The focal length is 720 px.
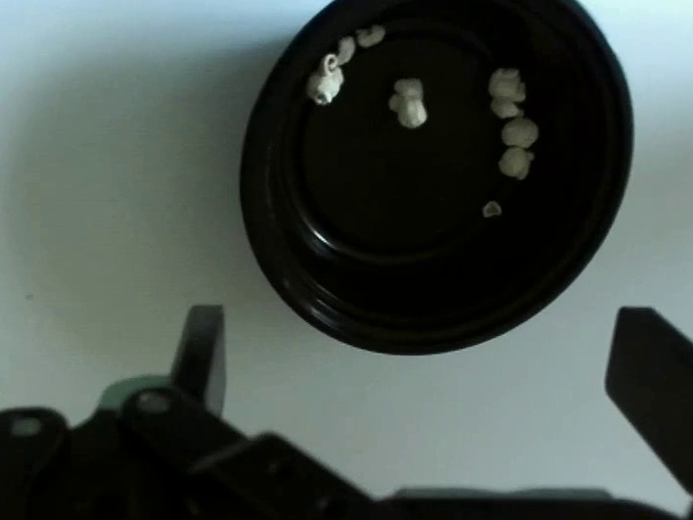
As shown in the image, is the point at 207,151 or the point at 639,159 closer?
the point at 207,151

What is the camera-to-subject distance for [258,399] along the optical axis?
16.18 inches

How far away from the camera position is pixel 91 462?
0.353ft

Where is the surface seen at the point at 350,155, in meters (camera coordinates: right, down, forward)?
(0.002, -0.052, 0.360)

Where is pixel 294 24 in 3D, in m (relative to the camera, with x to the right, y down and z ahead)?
(-0.025, -0.109, 0.332)

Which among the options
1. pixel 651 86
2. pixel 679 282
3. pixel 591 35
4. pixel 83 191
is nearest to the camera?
pixel 591 35

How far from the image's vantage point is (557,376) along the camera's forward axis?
455mm

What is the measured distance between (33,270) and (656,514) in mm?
320

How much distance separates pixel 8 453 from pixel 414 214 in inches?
11.85

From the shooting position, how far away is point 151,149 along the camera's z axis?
33.8cm

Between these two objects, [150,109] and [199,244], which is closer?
[150,109]

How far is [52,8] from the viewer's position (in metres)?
0.30

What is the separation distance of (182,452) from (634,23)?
35.1 centimetres

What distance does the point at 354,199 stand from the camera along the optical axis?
0.37m

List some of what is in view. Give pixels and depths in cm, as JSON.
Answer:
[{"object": "black bowl", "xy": [422, 195], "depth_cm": 37.8}]

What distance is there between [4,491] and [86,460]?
0.02 m

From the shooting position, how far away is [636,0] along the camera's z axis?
0.37 m

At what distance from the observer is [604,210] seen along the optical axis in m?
0.35
